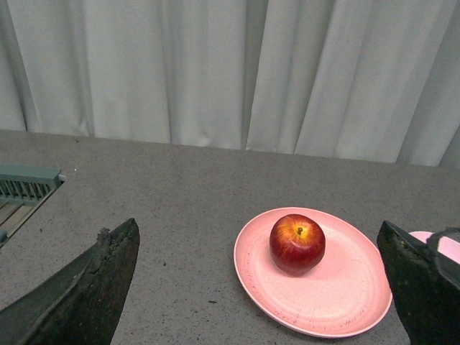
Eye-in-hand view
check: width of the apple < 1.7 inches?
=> no
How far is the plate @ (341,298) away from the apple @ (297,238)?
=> Somewhere around 4.1 inches.
